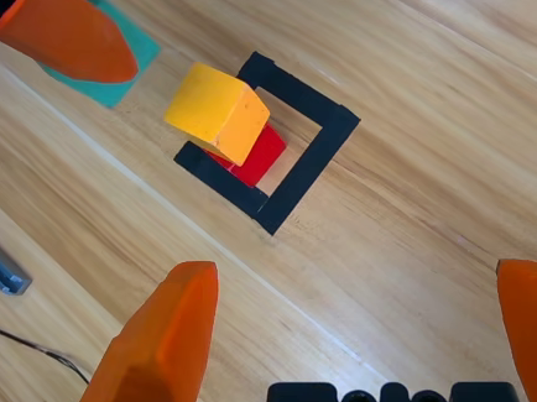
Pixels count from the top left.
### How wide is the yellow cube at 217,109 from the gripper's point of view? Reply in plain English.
From the image, the width of the yellow cube at 217,109 is estimated at 52 millimeters.

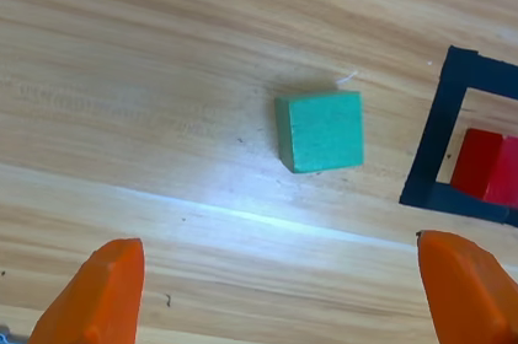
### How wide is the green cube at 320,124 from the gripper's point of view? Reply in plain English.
From the image, the width of the green cube at 320,124 is estimated at 47 millimeters.

